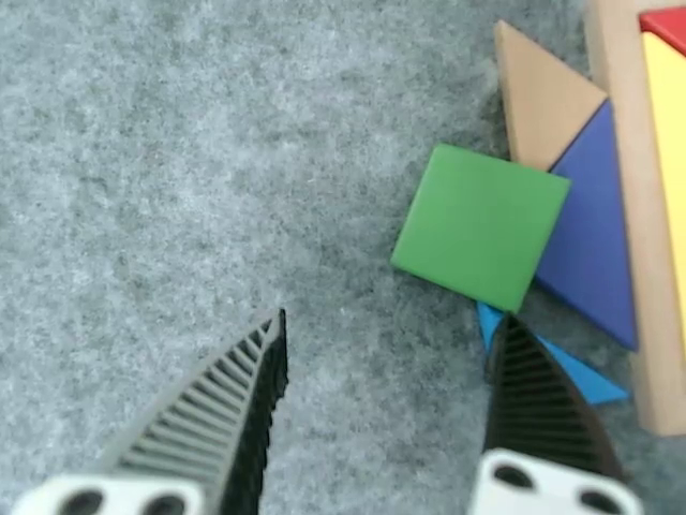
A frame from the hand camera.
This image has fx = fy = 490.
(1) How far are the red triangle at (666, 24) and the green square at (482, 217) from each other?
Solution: 67 mm.
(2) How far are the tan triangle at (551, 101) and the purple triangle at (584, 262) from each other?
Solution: 43 mm.
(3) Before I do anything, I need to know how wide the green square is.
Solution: 34 mm.
